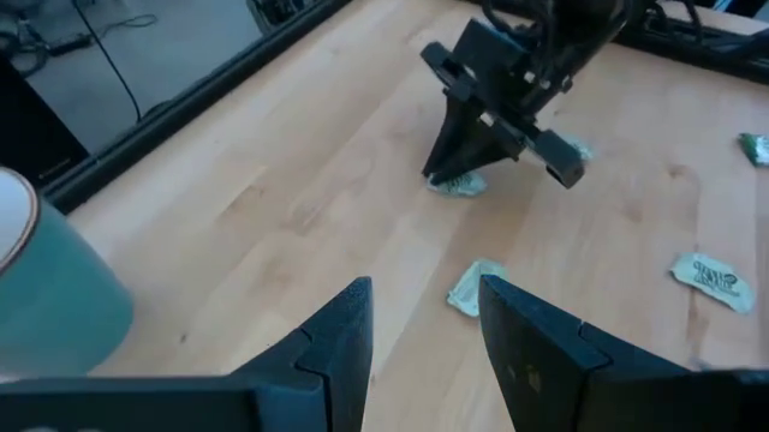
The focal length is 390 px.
the pale green packet at column 698, row 270 lateral side - Right.
the pale green packet at column 698, row 270 distance to camera - 31.0 cm.
